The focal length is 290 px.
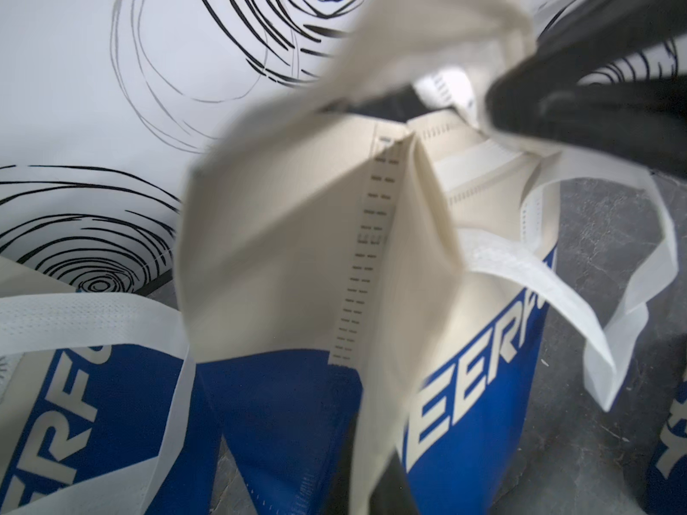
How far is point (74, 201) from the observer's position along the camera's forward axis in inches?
13.64

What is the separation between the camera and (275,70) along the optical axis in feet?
1.24

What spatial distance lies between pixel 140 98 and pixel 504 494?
51.9 cm

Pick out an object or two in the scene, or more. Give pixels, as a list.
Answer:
- bag (296, 232)

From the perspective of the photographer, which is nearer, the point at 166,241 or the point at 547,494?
the point at 547,494

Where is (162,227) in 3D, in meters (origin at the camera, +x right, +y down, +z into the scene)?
(-0.248, -0.039, 0.421)

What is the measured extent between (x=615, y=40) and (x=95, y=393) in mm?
257

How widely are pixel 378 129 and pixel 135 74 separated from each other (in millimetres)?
353

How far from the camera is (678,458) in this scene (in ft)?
0.70

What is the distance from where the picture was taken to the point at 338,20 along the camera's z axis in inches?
15.11

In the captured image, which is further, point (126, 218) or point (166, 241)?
point (166, 241)

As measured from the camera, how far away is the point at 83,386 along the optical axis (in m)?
0.17

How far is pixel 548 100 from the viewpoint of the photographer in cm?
7.8

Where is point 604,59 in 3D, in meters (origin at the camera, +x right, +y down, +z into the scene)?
(0.063, -0.045, 0.065)

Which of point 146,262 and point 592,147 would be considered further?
point 146,262

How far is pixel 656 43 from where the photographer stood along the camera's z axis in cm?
5.8

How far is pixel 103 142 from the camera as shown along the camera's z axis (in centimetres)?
32.8

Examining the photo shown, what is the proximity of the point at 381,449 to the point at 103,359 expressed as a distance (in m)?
0.18
